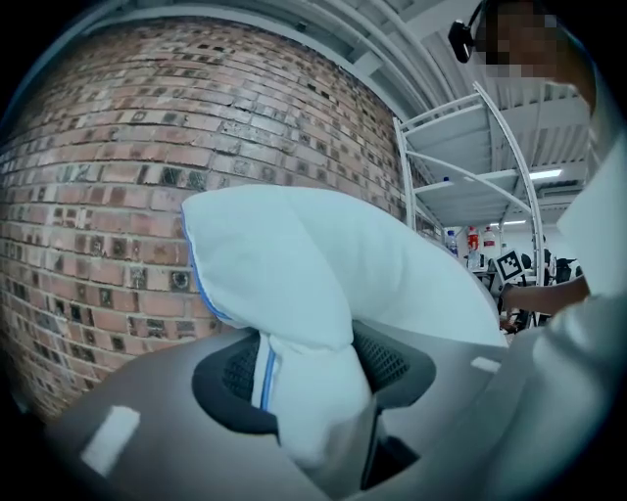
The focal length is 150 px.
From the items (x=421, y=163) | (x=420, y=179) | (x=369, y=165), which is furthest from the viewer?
(x=420, y=179)

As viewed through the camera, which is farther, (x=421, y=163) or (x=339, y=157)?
(x=421, y=163)

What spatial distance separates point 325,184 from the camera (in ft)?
1.610

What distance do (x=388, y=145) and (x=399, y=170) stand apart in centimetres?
18.0

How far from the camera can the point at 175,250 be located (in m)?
0.265

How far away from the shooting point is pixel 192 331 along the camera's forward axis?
0.882ft

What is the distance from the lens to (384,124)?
0.786m

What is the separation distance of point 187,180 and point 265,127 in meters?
0.285

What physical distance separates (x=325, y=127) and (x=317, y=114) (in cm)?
6.9

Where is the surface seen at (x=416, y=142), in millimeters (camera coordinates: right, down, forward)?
(703, -730, 749)

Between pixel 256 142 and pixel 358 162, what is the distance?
17.35 inches

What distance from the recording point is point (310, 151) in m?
0.462

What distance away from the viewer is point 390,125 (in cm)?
83.2

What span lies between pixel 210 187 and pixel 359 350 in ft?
1.388

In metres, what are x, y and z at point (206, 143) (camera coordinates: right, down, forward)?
(-0.286, -0.285, 0.292)

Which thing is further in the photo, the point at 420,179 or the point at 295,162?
the point at 420,179

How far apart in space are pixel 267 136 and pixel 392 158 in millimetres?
791

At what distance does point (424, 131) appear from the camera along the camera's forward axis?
0.642 m

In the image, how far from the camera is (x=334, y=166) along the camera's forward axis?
517 millimetres

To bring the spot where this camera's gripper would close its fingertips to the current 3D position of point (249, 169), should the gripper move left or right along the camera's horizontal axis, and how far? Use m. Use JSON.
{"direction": "left", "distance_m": 0.183}

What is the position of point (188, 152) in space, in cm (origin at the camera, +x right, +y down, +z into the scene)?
(-32.0, -25.1, 27.0)

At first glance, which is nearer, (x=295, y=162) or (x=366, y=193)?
(x=295, y=162)

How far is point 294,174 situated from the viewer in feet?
1.408

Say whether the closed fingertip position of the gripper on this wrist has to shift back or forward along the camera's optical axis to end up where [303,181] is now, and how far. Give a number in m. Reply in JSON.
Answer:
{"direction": "forward", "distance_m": 0.335}

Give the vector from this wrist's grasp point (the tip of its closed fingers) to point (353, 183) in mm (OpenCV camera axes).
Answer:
(156, -326, 458)

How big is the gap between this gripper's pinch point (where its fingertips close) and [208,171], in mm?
418

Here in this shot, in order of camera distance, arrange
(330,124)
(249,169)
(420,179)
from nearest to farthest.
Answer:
(249,169)
(330,124)
(420,179)
